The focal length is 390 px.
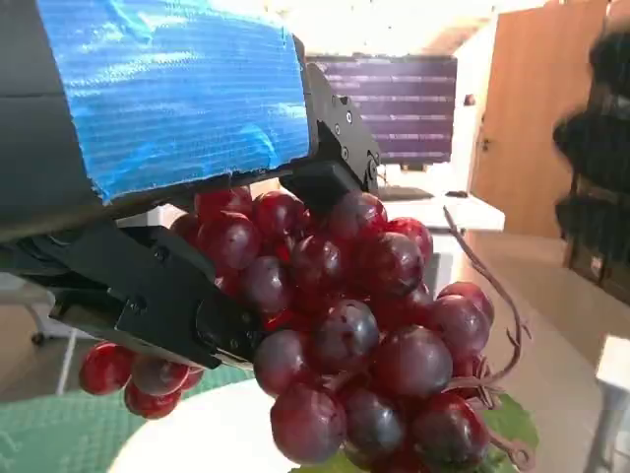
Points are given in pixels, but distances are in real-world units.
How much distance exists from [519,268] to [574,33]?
5.482 feet

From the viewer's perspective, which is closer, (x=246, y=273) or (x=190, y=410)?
(x=246, y=273)

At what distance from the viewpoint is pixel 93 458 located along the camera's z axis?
1.004ft

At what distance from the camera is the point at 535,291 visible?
237.8 cm

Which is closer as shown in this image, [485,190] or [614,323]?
[614,323]

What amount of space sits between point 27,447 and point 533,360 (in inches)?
71.57

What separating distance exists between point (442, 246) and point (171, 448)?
1.04 m

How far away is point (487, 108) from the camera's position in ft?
10.22

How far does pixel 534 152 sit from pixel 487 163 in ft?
1.14

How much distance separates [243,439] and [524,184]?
329.0 cm

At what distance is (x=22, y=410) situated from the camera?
1.171 feet

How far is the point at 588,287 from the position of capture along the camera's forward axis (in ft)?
8.08

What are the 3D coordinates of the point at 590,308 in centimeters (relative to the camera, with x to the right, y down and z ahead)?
(156.2, 39.5, 215.9)

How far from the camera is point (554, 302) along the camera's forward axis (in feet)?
7.34

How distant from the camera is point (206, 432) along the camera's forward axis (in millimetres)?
276

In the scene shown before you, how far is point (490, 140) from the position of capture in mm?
3136

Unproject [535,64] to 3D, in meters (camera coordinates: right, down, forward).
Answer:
(1.649, -1.293, 2.834)

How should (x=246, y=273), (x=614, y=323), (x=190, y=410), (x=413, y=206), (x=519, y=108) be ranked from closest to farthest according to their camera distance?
(x=246, y=273) → (x=190, y=410) → (x=413, y=206) → (x=614, y=323) → (x=519, y=108)

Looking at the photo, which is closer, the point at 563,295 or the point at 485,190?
the point at 563,295

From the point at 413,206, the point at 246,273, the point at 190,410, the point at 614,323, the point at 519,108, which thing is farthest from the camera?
the point at 519,108

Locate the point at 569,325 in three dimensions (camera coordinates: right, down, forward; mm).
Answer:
(1312, 444, 1960)

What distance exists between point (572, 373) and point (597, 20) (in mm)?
2394

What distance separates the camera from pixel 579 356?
1.69m
